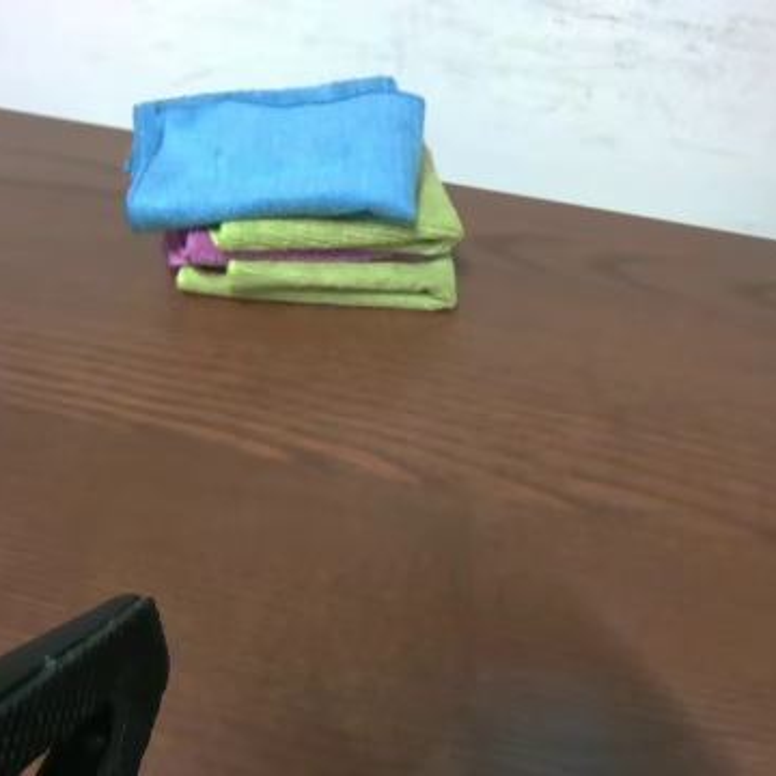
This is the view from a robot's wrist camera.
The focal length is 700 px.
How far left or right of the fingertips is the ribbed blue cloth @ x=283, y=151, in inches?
Just about 4.5 inches left.
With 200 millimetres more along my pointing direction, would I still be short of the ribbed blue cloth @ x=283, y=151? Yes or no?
yes
